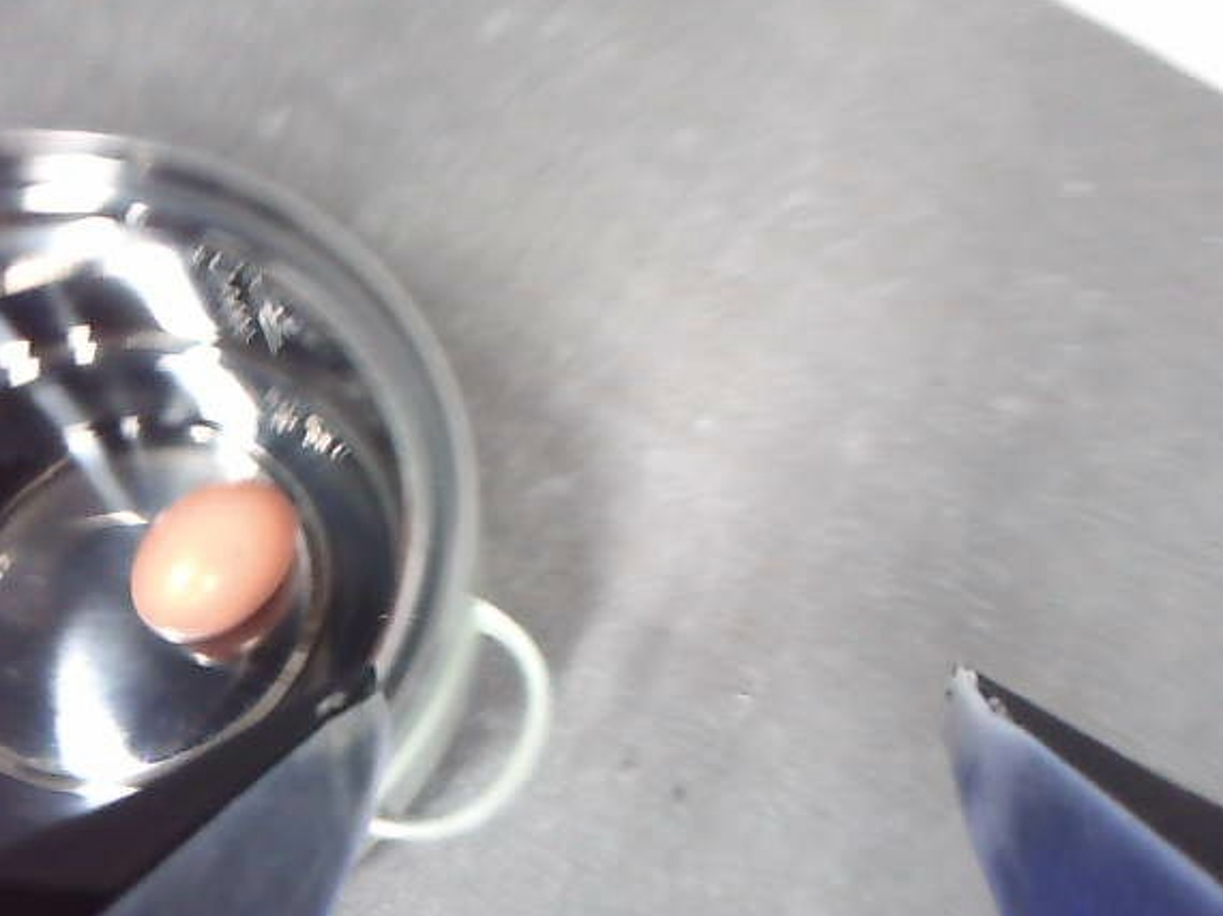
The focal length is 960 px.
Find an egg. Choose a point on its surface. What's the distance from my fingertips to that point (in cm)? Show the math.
Where the fingertips would meet: at (668, 690), depth ≈ 13.4 cm
Egg: at (211, 560), depth ≈ 36.0 cm
Forward = object depth − fingertip depth = 36.0 − 13.4 = 22.6 cm
Right of the fingertips ≈ -16.9 cm
Down from the fingertips ≈ -0.5 cm
Distance = √(forward² + right² + down²) = √(22.6² + (-16.9)² + (-0.5)²) = 28.2 cm
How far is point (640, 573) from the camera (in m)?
0.427
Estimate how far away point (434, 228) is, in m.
0.464
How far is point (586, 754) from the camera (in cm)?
39.8
